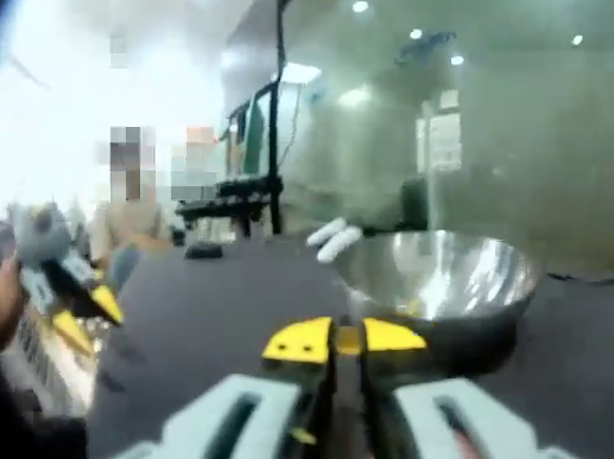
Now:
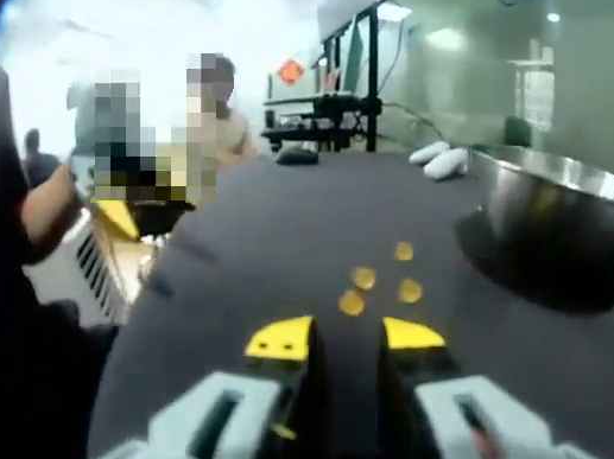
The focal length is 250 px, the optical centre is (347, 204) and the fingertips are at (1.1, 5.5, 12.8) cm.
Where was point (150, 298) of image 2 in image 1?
[104, 393]
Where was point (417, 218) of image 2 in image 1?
[317, 302]
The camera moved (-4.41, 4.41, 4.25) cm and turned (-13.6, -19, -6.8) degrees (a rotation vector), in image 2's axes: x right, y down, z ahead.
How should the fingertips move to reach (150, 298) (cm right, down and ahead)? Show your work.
Match in image 1: (104, 393)
Lens distortion: too large to triangulate
Depth by eye: about 13.3 cm
Right of the camera: about -14.7 cm
Down from the camera: about 7.0 cm
From the fingertips = (right, down, depth) - fingertips = (-14.7, 7.0, 13.3) - (1.1, 5.5, 12.8) = (-15.8, 1.5, 0.5) cm
If I closed now, would that point be between the fingertips? no
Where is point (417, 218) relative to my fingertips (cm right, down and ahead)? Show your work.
Match in image 1: (317, 302)
Lens distortion: too large to triangulate
Depth by eye: about 27.7 cm
Right of the camera: about 8.0 cm
Down from the camera: about 1.6 cm
From the fingertips = (right, down, depth) - fingertips = (8.0, 1.6, 27.7) - (1.1, 5.5, 12.8) = (6.9, -3.9, 14.9) cm
If I closed now, would that point be between the fingertips? no
